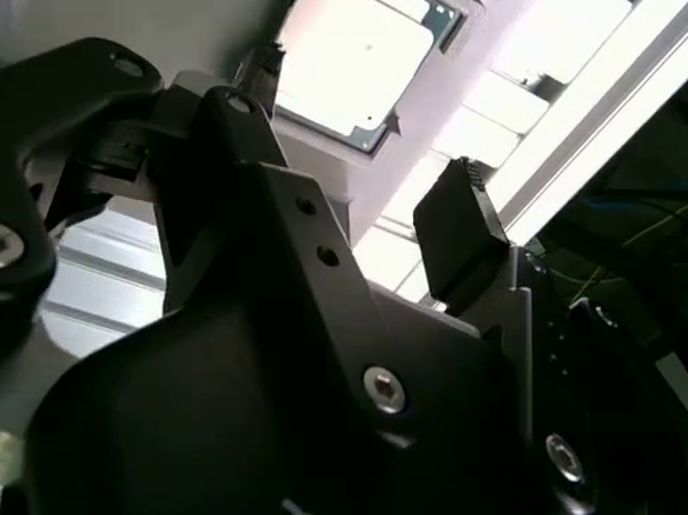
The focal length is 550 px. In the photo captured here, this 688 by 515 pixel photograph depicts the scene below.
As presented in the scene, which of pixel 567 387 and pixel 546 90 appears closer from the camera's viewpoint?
pixel 567 387

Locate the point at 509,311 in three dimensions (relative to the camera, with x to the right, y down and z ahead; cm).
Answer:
(3.2, 1.0, 10.8)

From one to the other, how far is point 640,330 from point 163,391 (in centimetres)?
176.0

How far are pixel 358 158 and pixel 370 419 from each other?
13.7cm

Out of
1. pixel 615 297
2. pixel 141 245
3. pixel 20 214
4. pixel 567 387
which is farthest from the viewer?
pixel 615 297

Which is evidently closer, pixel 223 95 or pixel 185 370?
pixel 185 370

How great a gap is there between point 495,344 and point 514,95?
126 mm

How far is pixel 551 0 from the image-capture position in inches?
6.88

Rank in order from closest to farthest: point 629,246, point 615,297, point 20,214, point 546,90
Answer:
point 20,214 → point 546,90 → point 629,246 → point 615,297

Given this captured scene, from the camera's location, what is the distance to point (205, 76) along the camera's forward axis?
12.5 centimetres

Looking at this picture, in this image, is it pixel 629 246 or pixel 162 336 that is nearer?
pixel 162 336

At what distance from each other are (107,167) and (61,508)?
0.064m

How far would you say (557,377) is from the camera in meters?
0.093

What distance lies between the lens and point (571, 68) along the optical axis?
19.1cm

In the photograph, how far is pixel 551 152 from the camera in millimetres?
215

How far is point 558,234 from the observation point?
1284 mm

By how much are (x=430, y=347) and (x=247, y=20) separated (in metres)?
0.126

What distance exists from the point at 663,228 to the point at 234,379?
1.476m

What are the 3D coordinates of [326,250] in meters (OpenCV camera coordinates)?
(-0.003, -0.001, 0.086)

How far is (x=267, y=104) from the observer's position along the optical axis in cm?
12.1

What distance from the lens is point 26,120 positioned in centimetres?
7.8

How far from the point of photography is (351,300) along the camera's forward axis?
0.260 ft

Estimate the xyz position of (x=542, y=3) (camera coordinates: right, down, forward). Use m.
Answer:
(0.064, -0.082, 0.175)
